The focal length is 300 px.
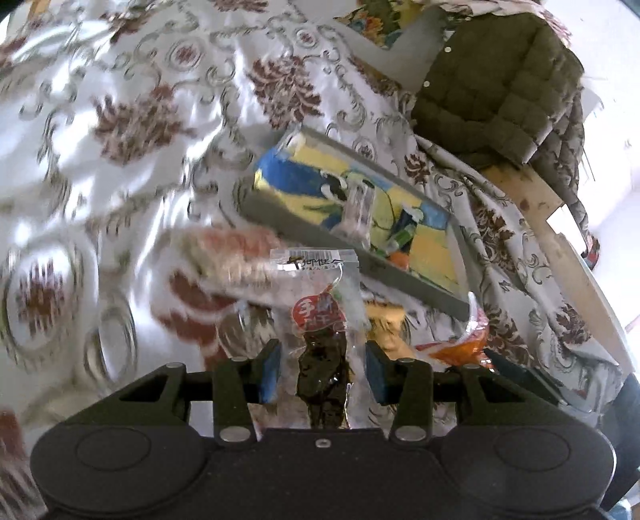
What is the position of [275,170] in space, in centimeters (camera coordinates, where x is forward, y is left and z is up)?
(37.8, 6.4, 14.0)

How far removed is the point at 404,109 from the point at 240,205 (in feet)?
2.409

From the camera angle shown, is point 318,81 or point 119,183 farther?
point 318,81

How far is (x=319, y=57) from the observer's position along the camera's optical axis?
51.7 cm

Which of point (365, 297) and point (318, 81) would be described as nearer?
point (365, 297)

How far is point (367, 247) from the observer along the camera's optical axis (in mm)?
353

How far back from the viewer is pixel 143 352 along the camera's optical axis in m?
0.160

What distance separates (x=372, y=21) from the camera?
29.46 inches

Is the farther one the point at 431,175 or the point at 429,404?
the point at 431,175

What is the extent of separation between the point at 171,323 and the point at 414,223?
40.7 centimetres

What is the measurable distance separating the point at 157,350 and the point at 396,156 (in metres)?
0.600

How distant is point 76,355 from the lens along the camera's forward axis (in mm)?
115

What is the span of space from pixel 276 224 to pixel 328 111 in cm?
33.1

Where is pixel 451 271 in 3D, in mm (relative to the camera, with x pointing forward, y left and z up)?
(472, -216, 7)

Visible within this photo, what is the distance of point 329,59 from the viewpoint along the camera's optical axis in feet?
1.743

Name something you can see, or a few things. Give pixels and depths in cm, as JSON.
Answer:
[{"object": "patterned cloth", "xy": [132, 120], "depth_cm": 28.4}]

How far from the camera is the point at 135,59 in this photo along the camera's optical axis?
306mm

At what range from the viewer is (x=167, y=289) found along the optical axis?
7.93 inches
